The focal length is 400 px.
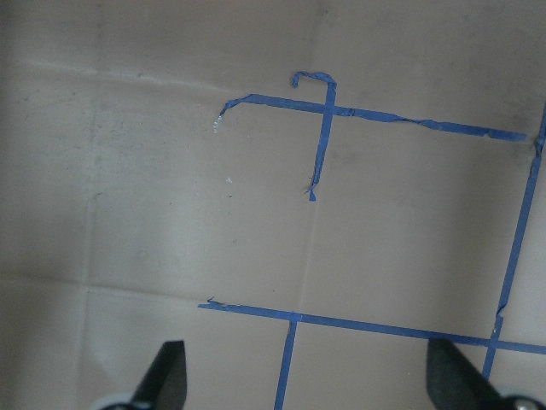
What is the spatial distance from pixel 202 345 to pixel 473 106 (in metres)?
0.411

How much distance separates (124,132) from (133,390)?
0.309 metres

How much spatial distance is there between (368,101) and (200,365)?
1.190ft

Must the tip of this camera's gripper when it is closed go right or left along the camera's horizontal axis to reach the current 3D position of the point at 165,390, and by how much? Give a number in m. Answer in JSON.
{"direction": "left", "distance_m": 0.045}

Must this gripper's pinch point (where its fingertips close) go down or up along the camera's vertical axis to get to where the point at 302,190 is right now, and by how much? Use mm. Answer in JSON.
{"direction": "up", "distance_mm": 74}

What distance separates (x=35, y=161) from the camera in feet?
1.453

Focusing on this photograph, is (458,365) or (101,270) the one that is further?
(101,270)

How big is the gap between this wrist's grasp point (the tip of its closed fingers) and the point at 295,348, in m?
0.333

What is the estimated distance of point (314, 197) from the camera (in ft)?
1.467

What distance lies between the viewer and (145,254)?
45.8 centimetres

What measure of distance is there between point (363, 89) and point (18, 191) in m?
0.402

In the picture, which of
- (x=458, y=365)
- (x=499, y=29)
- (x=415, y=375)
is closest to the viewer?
(x=458, y=365)

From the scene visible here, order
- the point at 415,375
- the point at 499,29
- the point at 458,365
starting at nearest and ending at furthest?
the point at 458,365, the point at 499,29, the point at 415,375

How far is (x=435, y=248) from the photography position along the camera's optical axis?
0.455 m

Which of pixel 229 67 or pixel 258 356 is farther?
pixel 258 356

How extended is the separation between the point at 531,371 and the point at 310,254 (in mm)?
307

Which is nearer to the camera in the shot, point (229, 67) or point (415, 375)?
point (229, 67)

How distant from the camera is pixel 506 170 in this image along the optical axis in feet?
1.450

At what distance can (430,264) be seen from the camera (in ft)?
1.502

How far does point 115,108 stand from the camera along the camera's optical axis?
43.4cm

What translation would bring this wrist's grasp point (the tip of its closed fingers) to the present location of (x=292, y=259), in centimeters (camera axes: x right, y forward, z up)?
(0.8, 29.7, -0.5)

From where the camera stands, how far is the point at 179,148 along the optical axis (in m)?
0.440

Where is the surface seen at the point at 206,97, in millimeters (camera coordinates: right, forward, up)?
(-74, 432, 117)

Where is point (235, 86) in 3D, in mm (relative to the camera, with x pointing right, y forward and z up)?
(-43, 430, 128)

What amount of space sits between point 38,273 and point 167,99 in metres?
0.253

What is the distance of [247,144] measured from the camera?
1.440 ft

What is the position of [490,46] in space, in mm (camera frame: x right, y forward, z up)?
(231, 423, 170)
